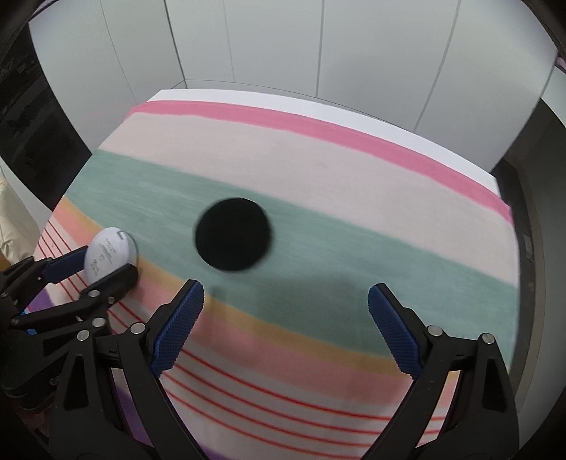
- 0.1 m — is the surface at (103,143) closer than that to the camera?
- No
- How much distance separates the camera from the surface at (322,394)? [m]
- About 0.102 m
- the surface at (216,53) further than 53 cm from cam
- Yes
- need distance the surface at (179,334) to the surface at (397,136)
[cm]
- About 26.3 cm
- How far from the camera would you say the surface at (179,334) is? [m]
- About 0.082 m
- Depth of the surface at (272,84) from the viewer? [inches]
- About 36.4 in
